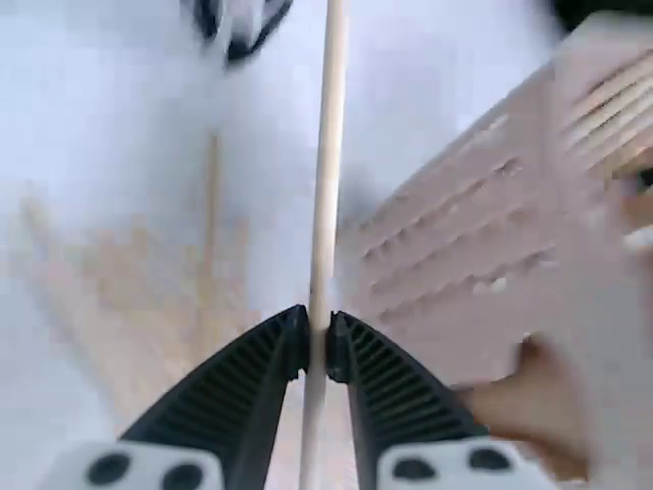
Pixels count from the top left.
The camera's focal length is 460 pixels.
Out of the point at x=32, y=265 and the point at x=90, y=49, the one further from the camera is the point at x=90, y=49.
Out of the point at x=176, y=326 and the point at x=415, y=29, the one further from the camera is the point at x=415, y=29.
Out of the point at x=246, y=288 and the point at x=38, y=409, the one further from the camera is the point at x=246, y=288.
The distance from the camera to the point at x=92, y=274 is 22.7 centimeters.
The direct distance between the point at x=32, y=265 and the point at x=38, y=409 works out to 6.6 centimeters.
